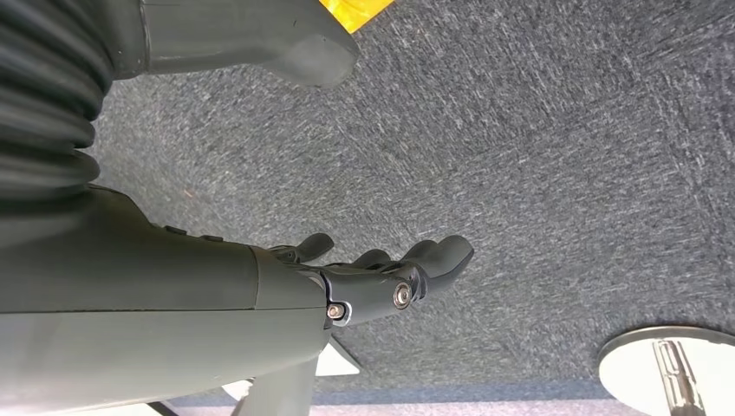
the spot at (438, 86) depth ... 377 millimeters
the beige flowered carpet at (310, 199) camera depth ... Not in the image
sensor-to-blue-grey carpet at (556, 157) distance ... 385 millimeters
